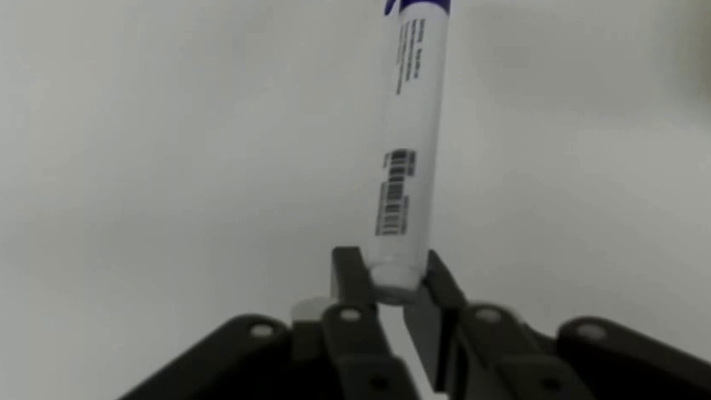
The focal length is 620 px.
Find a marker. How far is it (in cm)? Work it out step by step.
Pixel: (395, 252)
Edge pixels: (385, 111), (440, 116)
Apparent span = sqrt((440 - 385)^2 + (116 - 111)^2) = 55 px
True span ≈ 1.5 cm
Depth = focal length * true span / apparent span = 620 * 1.5 / 55 = 16.9 cm
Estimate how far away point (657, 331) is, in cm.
29.7
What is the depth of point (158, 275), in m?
0.316
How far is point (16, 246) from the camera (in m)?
0.319
